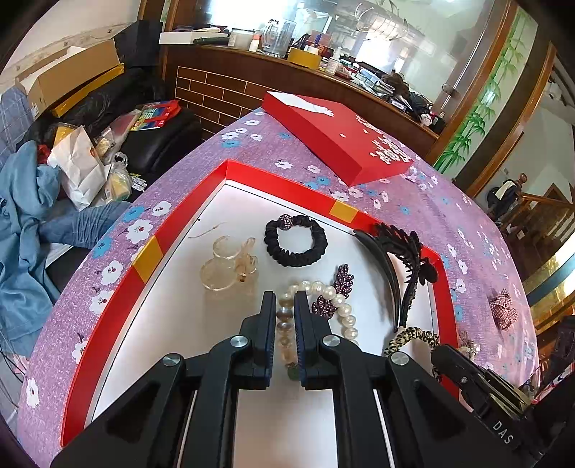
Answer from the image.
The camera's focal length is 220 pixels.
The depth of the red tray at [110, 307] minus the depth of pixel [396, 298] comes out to -3 inches.
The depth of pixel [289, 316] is 5 inches.
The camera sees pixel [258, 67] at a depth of 23 inches.
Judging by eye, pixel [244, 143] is 11 inches from the camera.
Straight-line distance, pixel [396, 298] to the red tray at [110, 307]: 8 inches.
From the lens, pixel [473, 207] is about 21 inches away.
